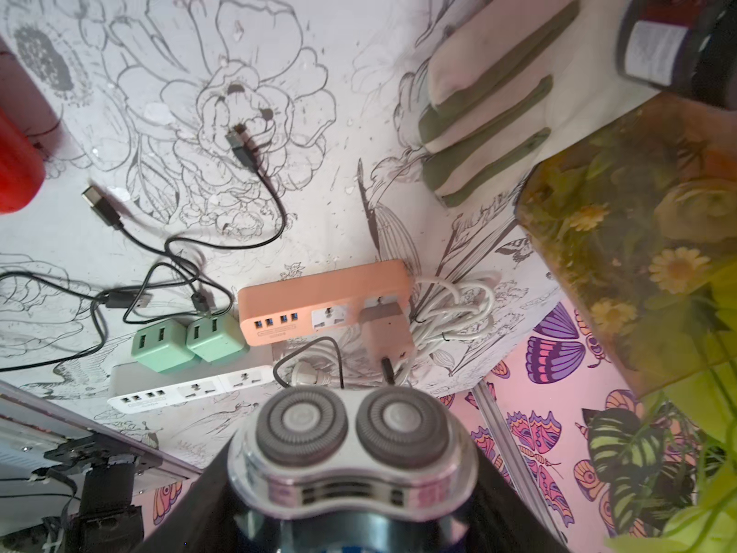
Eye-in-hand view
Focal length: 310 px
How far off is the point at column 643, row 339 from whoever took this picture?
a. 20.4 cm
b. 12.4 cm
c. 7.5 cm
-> a. 20.4 cm
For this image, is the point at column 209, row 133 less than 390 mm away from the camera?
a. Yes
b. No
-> a. Yes
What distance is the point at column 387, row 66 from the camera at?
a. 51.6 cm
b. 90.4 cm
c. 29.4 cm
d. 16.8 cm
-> d. 16.8 cm
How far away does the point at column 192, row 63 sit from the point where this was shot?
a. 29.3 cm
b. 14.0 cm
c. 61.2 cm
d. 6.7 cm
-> b. 14.0 cm
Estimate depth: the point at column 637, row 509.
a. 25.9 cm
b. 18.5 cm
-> a. 25.9 cm
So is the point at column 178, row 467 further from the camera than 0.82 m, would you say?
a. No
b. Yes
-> a. No
